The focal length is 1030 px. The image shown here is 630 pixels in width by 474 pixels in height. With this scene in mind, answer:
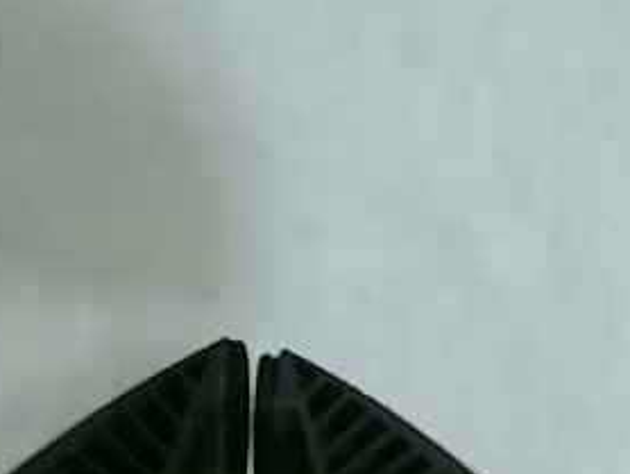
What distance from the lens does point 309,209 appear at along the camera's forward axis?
0.432 feet

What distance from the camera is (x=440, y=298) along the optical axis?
0.137 meters

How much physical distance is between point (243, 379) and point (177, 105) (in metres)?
0.036

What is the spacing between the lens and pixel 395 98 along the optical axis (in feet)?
0.416

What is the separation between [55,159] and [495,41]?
0.056m

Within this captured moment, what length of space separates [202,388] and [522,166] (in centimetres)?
4.8

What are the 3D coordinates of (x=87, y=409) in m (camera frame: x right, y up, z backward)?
(-0.031, -0.024, -0.141)

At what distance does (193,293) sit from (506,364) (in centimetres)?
4.3

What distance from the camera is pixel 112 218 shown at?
0.431 feet

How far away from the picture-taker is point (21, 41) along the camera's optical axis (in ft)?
0.403

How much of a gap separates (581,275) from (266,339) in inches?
1.66

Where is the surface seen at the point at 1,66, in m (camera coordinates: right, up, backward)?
(-0.038, 0.021, -0.124)

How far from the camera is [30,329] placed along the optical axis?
13.6 cm

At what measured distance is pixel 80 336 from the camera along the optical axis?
13.7cm

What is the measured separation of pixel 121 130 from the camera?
127 mm

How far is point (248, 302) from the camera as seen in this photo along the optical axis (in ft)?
0.446

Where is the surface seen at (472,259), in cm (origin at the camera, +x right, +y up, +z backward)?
(2.1, -0.3, -13.5)

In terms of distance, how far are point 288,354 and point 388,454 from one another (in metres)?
0.026
